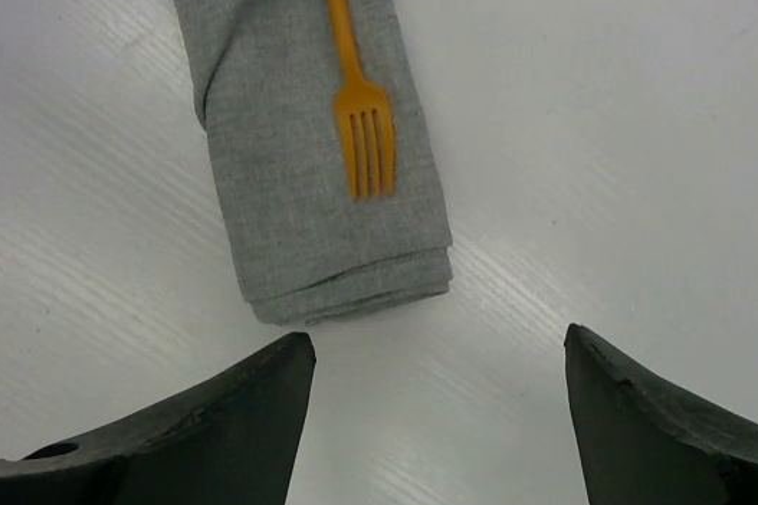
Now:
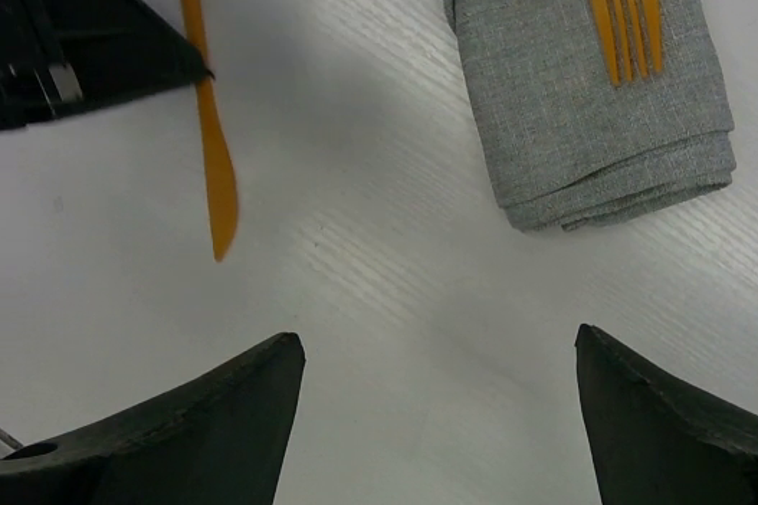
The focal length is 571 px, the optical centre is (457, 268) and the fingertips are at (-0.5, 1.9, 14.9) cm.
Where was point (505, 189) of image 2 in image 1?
[250, 285]
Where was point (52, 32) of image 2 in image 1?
out of view
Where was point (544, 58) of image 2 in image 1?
[292, 166]
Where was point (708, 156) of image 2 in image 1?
[428, 269]
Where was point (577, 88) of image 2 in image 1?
[322, 196]
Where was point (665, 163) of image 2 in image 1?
[393, 272]
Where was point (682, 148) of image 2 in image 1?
[407, 261]
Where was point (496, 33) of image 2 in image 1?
[246, 140]
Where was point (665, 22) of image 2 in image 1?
[398, 149]
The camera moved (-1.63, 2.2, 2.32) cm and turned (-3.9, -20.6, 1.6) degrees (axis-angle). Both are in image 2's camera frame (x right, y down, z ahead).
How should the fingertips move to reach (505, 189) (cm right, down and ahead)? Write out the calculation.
In image 1: (250, 285)
Lens distortion: small
Without the rotation = (250, 285) rotated by (3.9, 20.6, -1.6) degrees = (464, 249)
Disparity in y = 249 - 189 = 60 px
Pixels from centre = 249 - 268 = -19 px
Depth = (focal length × move down - pixels from centre × move ahead) / disparity = (571 × 2.2 - (-19) × 2.32) / 60 = (1256.2 - (-44.08)) / 60 = 1300.28 / 60 = 21.7 cm
Right of the camera = (x - centre x) × depth / focal length = (505 - 457) × 21.7 / 571 = 1.8 cm
Down from the camera = (y - centre y) × depth / focal length = (189 - 268) × 21.7 / 571 = -3.0 cm
From the fingertips = (right, down, depth) - fingertips = (1.8, -3.0, 21.7) - (-0.5, 1.9, 14.9) = (2.3, -4.9, 6.8) cm
Between the fingers? no
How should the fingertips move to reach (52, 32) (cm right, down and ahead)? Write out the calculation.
In image 1: out of view, so can't triangulate
Depth ≈ 16.4 cm
Right of the camera ≈ -11.8 cm
Down from the camera ≈ -6.9 cm
From the fingertips = (right, down, depth) - fingertips = (-11.8, -6.9, 16.4) - (-0.5, 1.9, 14.9) = (-11.3, -8.8, 1.5) cm
Between the fingers? no
